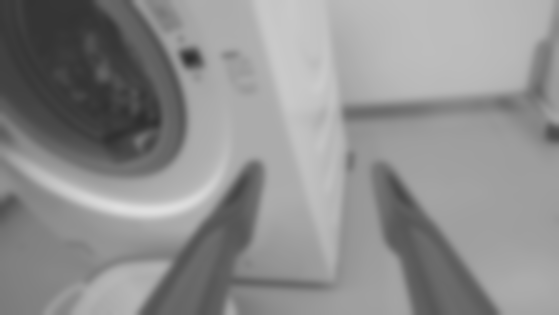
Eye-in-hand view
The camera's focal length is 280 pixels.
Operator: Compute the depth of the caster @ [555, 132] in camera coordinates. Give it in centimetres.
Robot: 68.9 cm
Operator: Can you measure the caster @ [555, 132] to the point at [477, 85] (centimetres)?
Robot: 25.0 cm
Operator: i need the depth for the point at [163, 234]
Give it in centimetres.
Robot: 53.8 cm
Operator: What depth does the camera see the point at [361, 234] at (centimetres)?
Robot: 63.6 cm
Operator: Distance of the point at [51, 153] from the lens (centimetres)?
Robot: 49.9 cm
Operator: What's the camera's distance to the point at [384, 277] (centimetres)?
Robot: 54.0 cm
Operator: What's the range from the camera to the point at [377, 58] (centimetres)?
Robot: 84.4 cm
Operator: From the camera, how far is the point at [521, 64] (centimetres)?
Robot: 75.7 cm
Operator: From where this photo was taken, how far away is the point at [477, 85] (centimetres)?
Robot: 82.5 cm
